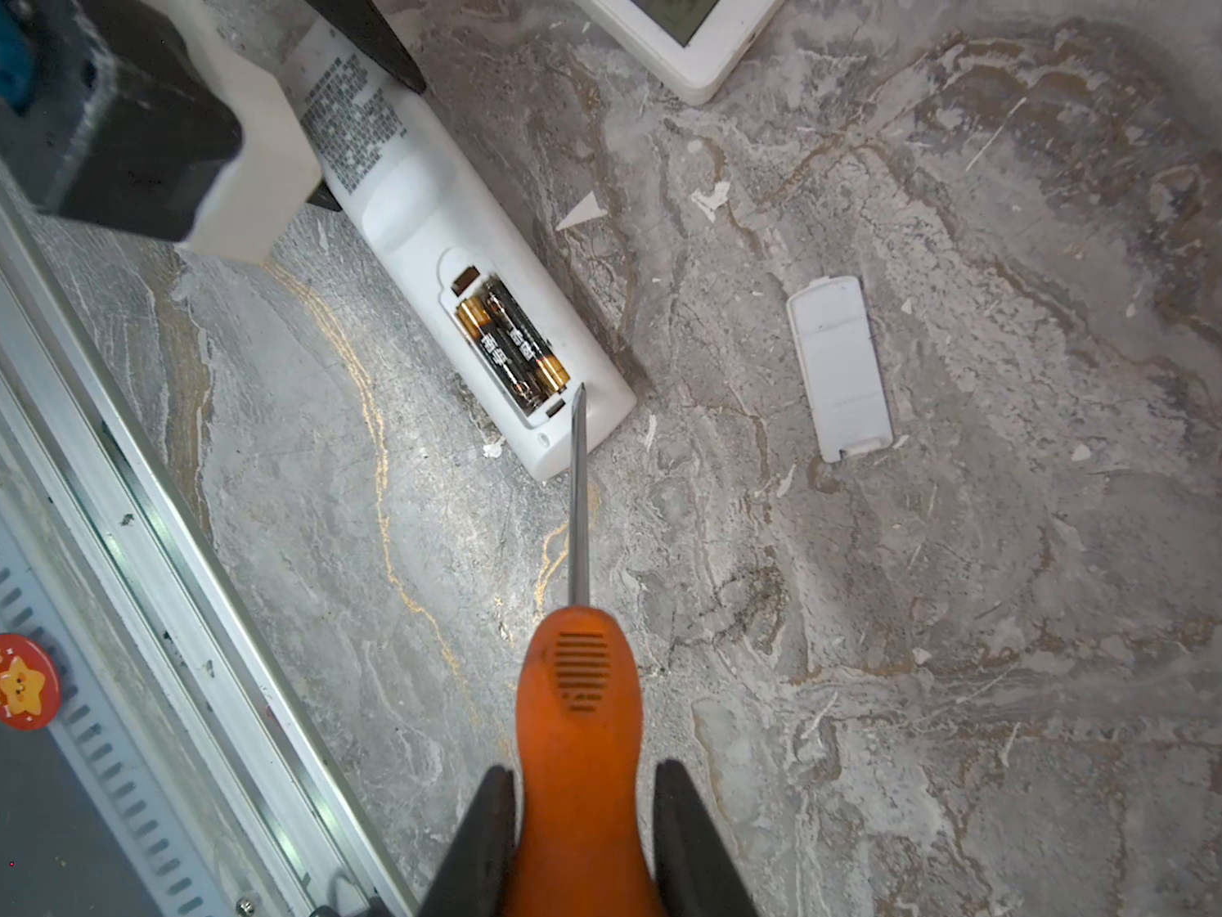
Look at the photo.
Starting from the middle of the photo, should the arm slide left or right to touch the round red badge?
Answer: Left.
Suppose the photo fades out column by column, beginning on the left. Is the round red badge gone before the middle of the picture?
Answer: Yes.
